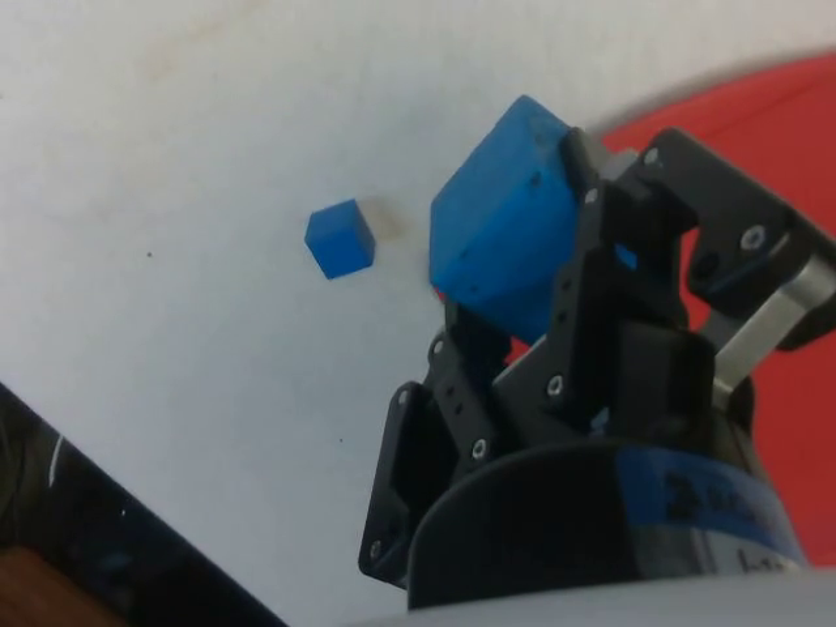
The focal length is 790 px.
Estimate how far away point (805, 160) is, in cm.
41.6
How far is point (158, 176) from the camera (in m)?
0.449
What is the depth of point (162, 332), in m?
0.518
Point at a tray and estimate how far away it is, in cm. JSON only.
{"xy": [772, 145], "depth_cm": 41.1}
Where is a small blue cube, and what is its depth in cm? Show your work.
Position in the image: (340, 239)
Edges: (328, 208), (351, 272)
Size in pixels = √((351 − 328)² + (272 − 208)²) = 68 px
Real size ≈ 3.9 cm
Distance from the camera = focal length × real size / size in pixels = 790 × 3.9 / 68 = 45.3 cm
